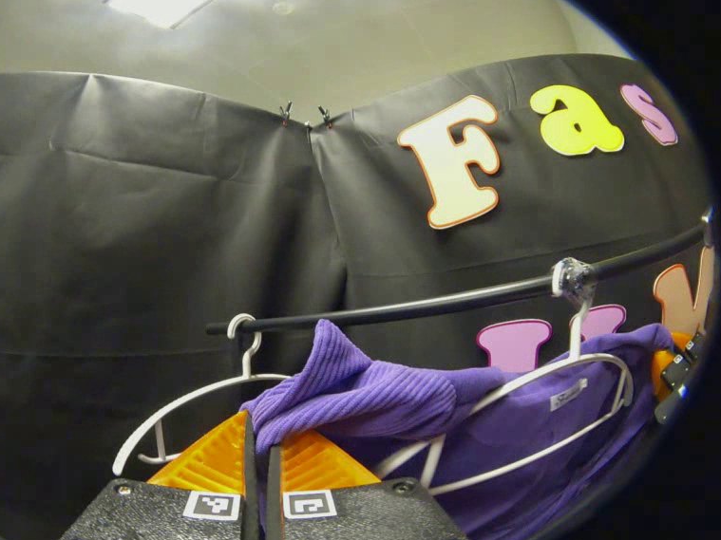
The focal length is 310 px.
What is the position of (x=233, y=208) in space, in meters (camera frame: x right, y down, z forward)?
(-0.249, -0.143, 0.556)

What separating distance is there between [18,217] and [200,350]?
38.4 cm

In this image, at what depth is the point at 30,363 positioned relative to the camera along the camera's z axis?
0.629ft

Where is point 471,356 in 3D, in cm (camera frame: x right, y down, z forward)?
(23.8, 19.2, 57.3)

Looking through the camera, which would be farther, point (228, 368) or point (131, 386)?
point (228, 368)

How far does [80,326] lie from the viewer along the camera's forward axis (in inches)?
10.60

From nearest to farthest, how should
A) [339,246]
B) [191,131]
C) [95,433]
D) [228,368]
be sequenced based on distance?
[95,433]
[228,368]
[191,131]
[339,246]

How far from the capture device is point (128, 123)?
0.41m

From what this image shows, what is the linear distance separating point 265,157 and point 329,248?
0.31 m

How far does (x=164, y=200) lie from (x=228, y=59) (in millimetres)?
759

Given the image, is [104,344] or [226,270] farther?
[226,270]

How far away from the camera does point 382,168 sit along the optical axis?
760 mm

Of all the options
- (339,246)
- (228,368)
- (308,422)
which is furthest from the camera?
(339,246)

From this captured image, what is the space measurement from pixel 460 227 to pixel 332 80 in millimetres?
769

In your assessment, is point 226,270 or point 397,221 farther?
point 397,221

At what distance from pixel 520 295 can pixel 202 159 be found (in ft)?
2.04

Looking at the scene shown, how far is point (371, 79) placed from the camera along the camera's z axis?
859mm

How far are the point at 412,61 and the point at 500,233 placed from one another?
28.31 inches

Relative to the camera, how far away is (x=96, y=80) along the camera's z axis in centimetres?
35.5

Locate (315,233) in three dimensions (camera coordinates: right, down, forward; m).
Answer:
(-0.106, -0.099, 0.721)

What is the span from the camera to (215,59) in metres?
0.71

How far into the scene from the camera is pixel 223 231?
20.51 inches

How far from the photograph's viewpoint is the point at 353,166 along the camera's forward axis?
0.82 meters
